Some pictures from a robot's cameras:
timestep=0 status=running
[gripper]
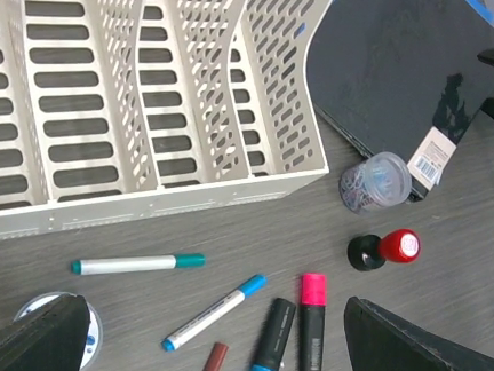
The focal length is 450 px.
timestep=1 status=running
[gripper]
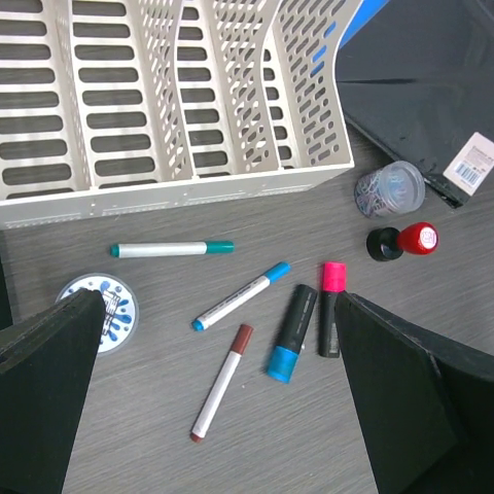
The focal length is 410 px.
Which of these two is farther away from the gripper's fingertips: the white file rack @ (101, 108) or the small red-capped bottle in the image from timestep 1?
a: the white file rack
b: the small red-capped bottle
b
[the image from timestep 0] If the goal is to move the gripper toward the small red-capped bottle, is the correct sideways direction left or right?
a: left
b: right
b
